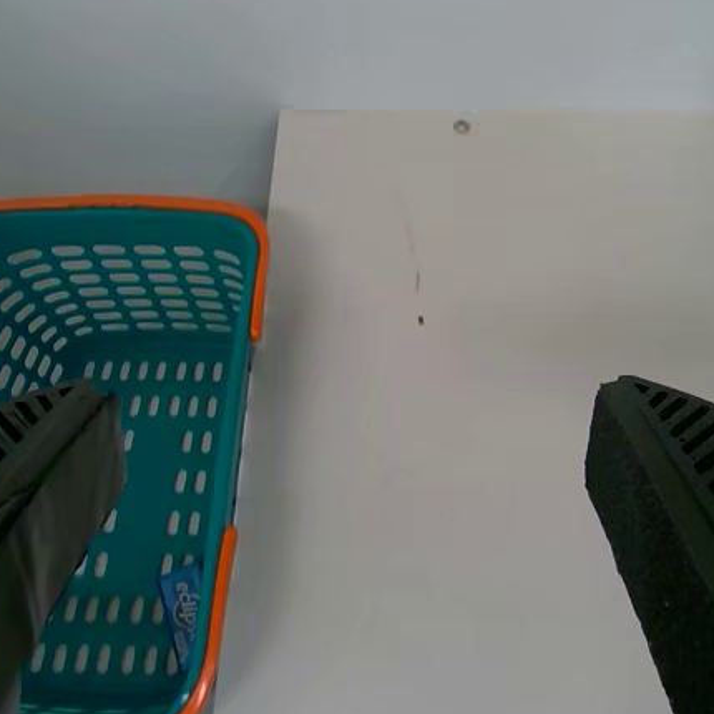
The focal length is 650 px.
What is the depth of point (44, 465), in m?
0.089
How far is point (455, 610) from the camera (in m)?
0.409
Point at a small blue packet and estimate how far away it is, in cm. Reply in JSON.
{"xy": [180, 588], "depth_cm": 52.3}
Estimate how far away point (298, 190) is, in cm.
56.2
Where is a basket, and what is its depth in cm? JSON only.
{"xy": [132, 294], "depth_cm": 59.1}
